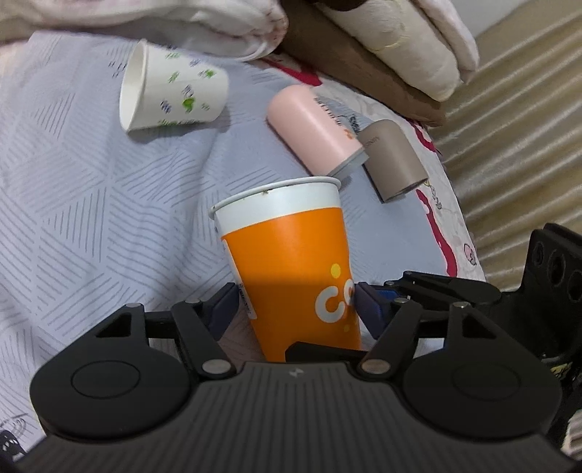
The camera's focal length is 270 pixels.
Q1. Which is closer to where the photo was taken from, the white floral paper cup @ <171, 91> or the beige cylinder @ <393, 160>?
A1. Should be the white floral paper cup.

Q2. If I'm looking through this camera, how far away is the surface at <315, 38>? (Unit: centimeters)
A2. Somewhere near 41.5 centimeters.

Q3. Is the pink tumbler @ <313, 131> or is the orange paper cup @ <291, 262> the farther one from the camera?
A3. The pink tumbler is further away.

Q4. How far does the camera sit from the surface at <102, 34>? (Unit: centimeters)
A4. I'd estimate 18.6 centimeters.

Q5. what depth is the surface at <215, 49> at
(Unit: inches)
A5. It's about 11.2 inches away.

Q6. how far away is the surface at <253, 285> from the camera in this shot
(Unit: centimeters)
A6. 14.2 centimeters, roughly.

